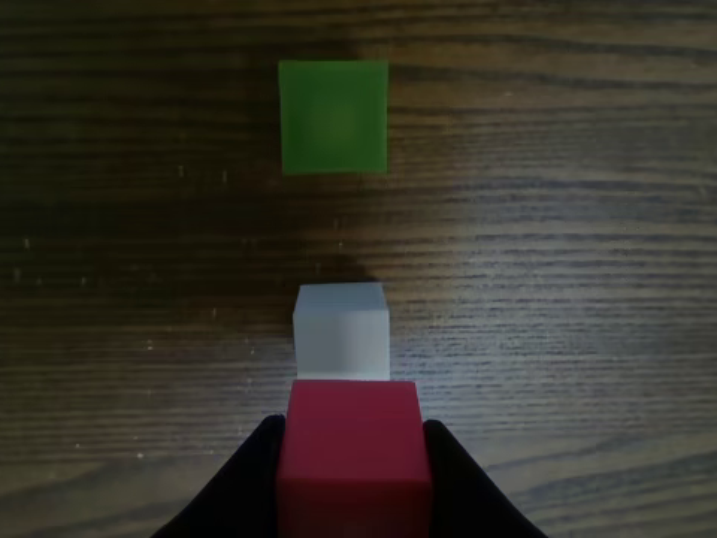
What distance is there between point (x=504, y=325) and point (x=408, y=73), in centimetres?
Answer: ~8.5 centimetres
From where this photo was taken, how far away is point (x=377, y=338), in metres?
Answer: 0.135 metres, roughly.
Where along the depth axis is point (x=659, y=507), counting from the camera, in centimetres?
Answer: 18.3 centimetres or so.
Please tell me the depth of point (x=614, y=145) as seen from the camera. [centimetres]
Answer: Looks like 14.8 centimetres.
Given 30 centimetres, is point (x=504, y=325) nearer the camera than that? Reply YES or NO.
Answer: YES
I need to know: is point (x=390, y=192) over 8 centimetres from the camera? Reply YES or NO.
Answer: YES
